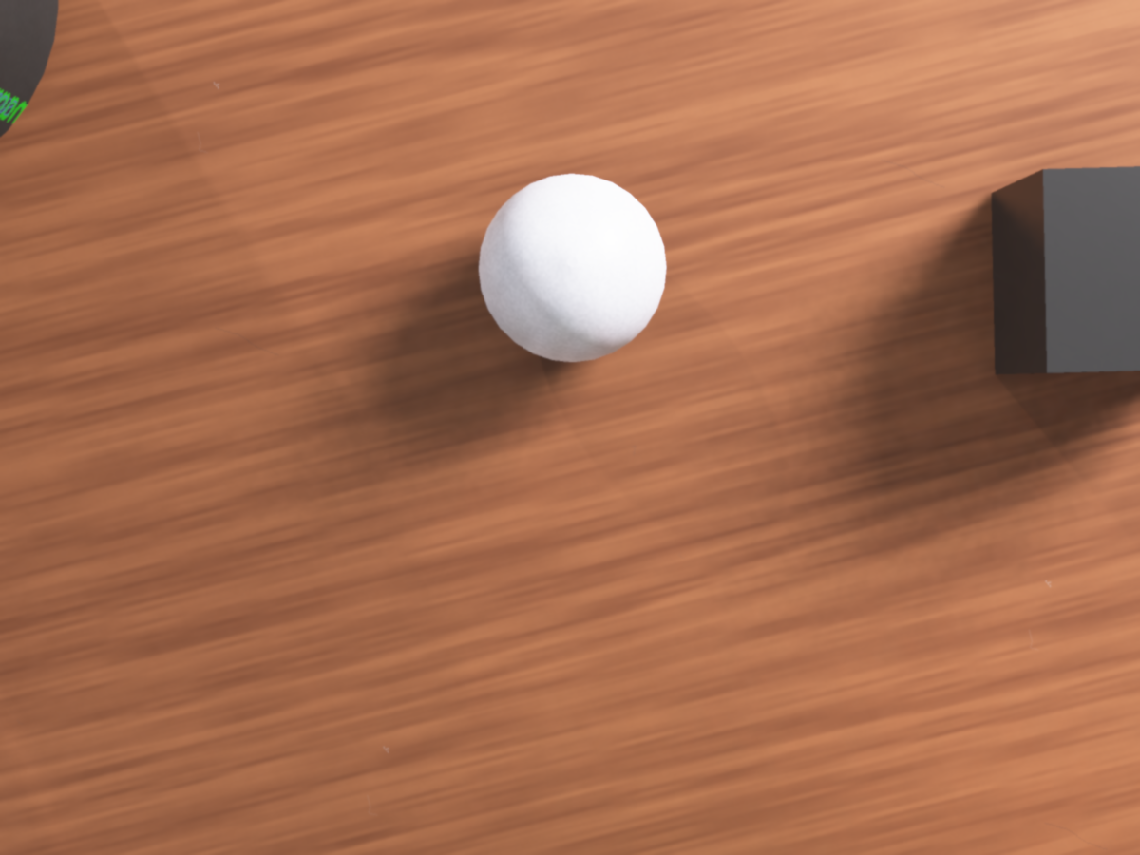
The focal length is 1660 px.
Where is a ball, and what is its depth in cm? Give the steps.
Location: (572, 268)
Edge pixels: (506, 202), (638, 333)
Apparent size = √((638 − 506)² + (333 − 202)²) = 186 px
Physical size ≈ 3.9 cm
Distance = focal length × physical size ÷ apparent size = 1660 × 3.9 ÷ 186 = 34.8 cm
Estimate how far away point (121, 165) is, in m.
0.373
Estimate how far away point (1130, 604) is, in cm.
37.6
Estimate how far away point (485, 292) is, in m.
0.348
